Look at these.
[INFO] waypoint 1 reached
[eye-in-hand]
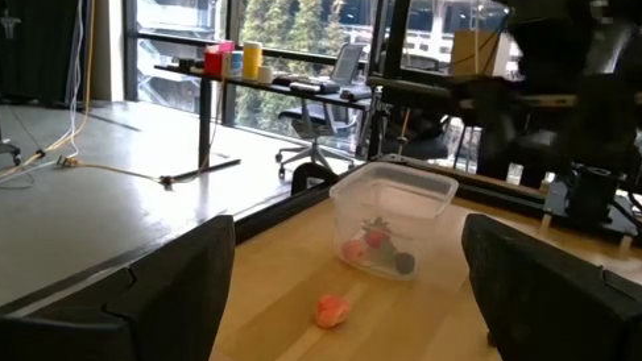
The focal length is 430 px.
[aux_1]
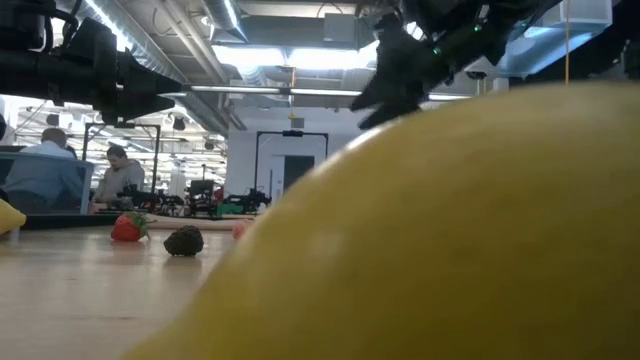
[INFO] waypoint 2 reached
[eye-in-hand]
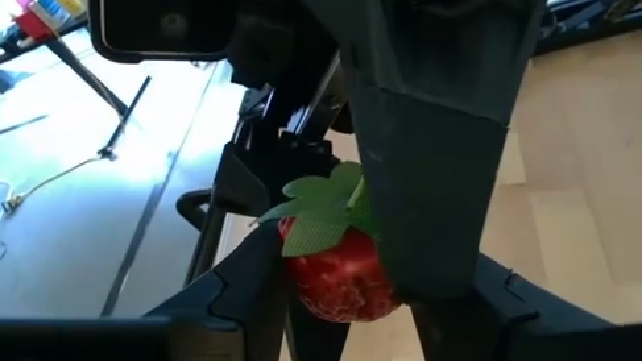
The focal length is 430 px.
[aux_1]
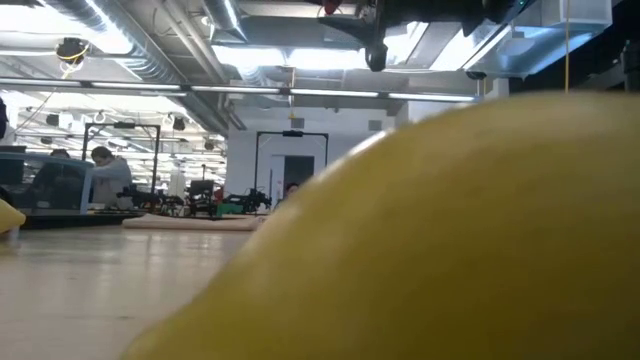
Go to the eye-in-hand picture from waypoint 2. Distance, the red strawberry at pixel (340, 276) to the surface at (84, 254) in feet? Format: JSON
{"estimate_ft": 7.7}
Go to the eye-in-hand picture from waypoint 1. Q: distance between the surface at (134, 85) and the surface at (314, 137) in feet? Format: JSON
{"estimate_ft": 8.1}
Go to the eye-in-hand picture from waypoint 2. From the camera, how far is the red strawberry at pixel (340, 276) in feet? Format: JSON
{"estimate_ft": 0.3}
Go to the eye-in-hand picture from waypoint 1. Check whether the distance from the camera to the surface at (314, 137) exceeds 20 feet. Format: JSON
{"estimate": false}
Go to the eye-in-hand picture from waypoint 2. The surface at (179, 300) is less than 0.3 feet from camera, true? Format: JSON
{"estimate": true}
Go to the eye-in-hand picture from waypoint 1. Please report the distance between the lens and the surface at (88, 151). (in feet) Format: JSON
{"estimate_ft": 10.1}
